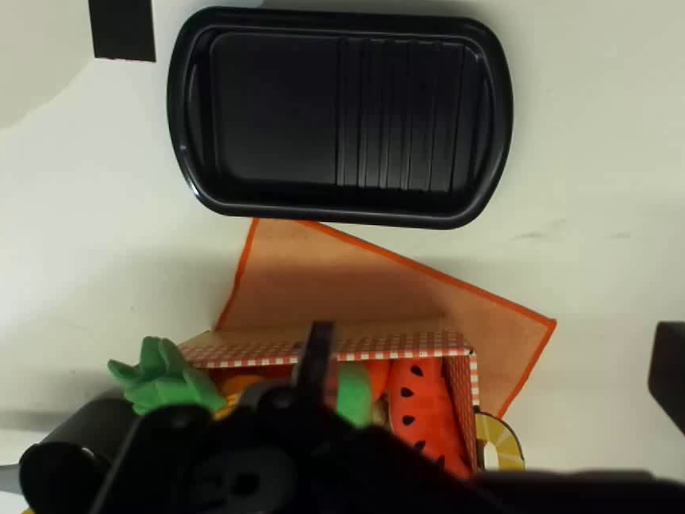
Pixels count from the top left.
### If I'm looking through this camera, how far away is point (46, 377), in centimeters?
It's roughly 60.0cm from the lens.

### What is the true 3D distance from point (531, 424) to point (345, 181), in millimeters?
288mm or so.

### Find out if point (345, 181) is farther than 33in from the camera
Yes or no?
No

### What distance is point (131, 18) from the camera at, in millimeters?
Roughly 462mm from the viewpoint.

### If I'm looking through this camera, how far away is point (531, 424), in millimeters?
540mm.

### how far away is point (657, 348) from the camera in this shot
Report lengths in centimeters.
I'd say 15.2cm.

